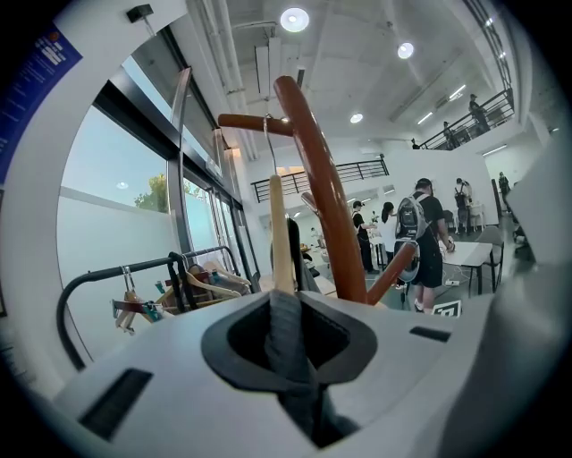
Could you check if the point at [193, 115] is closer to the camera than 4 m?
yes
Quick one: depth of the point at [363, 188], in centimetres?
505.9 cm
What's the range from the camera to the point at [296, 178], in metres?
5.111 m
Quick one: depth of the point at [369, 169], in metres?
5.089 m
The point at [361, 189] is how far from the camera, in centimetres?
505.6 cm
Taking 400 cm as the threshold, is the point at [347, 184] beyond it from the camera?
yes
